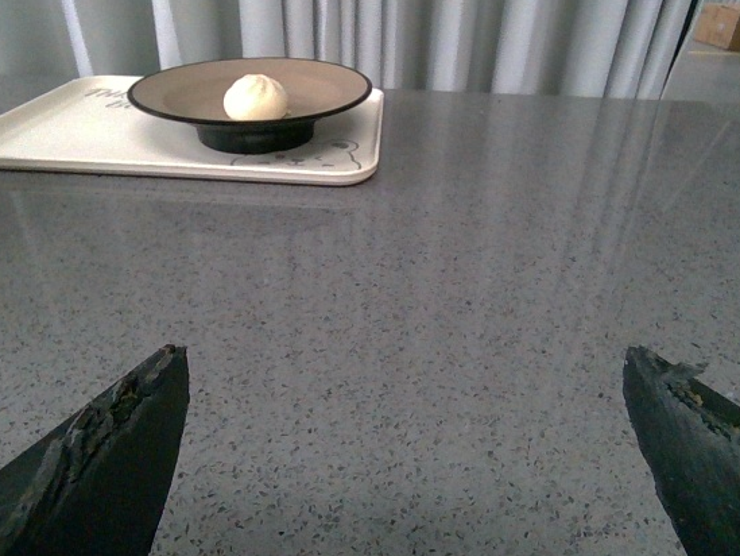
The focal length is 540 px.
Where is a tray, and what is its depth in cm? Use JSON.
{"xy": [78, 127], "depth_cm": 55.4}
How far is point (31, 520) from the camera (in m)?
0.059
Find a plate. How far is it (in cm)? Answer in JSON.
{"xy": [183, 93], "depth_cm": 54.1}
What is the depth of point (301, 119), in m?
0.431
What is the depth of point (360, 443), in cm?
22.2
